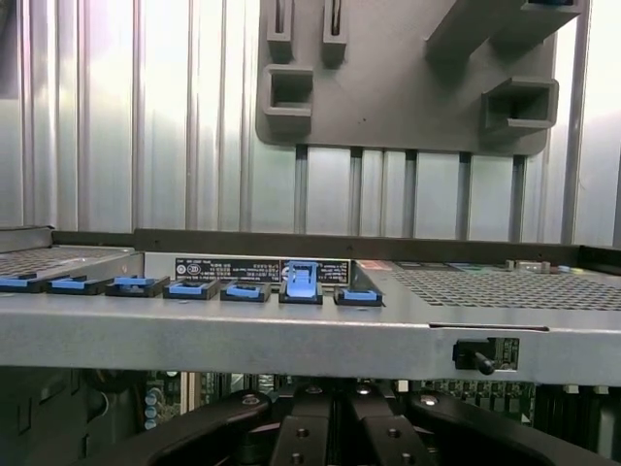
hey which is further back, the spot at pixel (165, 259) or the spot at pixel (134, 377)
=> The spot at pixel (165, 259).
Of the spot at pixel (533, 62) and the spot at pixel (300, 291), which sits deeper in the scene?
=> The spot at pixel (533, 62).
In this picture, how far from the camera is the spot at pixel (488, 396)? In centimetres, please.
=> Approximately 26.6 cm.
Could you work out the distance between the spot at pixel (533, 62) and the spot at pixel (300, 291)? In centimetres, please.
=> Approximately 25.3 cm.
Estimate the camera's range to the spot at pixel (94, 432). In centimetres, please.
=> Approximately 21.9 cm.
